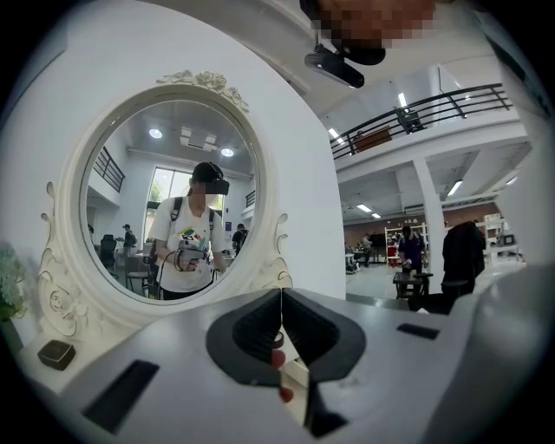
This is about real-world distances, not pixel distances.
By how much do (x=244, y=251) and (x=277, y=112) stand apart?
1.915 ft

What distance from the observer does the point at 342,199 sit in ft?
13.629

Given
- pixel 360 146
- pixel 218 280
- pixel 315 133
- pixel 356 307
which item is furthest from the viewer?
pixel 360 146

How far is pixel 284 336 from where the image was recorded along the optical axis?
0.845 ft

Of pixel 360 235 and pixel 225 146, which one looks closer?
pixel 225 146

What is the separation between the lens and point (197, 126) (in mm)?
283

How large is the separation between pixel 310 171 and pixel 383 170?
98.34 inches

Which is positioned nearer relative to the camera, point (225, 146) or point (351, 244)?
point (225, 146)

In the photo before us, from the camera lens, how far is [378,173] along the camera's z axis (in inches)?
86.10

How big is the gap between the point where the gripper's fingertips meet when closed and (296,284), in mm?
331

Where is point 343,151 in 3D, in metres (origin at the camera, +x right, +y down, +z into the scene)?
(1.614, -1.787, 2.831)

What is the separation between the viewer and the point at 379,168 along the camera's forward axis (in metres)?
2.005

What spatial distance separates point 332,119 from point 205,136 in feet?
16.283

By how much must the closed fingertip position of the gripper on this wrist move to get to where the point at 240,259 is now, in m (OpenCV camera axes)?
(-0.102, 0.037, 0.191)

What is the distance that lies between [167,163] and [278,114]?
49.1 cm

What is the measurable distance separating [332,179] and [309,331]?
891mm

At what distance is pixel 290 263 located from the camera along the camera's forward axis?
0.392m

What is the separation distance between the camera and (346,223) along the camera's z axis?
6.049 meters

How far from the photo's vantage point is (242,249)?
0.312 meters

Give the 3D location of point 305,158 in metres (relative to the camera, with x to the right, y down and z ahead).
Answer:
(0.124, -0.303, 0.570)

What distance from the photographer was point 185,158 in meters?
0.263

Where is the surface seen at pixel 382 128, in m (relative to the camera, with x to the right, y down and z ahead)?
(2.277, -2.068, 2.033)

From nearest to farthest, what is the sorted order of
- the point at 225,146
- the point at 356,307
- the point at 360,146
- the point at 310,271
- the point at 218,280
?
the point at 356,307 < the point at 218,280 < the point at 225,146 < the point at 310,271 < the point at 360,146

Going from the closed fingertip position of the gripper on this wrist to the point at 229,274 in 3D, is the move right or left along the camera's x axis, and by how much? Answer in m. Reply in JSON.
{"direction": "left", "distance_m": 0.122}

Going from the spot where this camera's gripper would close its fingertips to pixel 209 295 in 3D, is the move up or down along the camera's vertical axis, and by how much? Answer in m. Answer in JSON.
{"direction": "down", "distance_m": 0.101}

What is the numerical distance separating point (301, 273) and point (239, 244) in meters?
0.242

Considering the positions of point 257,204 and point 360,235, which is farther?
point 360,235
